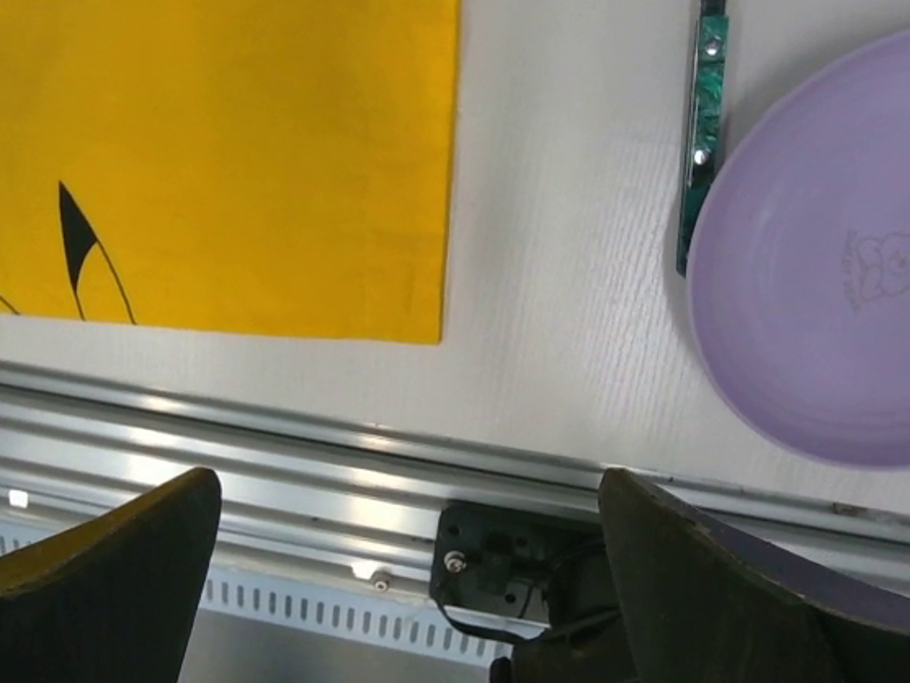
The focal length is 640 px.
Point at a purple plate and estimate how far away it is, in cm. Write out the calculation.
Pixel: (840, 265)
Edges: (816, 74), (816, 458)
Apparent size = 458 - 74 = 384 px
Real size ≈ 18.0 cm
Depth = focal length × real size / apparent size = 640 × 18.0 / 384 = 30.0 cm
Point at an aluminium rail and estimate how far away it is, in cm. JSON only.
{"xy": [227, 459], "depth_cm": 39.6}
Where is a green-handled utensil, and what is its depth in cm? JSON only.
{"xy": [704, 115], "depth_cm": 28.8}
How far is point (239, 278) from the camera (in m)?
0.35
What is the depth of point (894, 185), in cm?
28.8
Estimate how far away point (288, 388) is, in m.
0.37
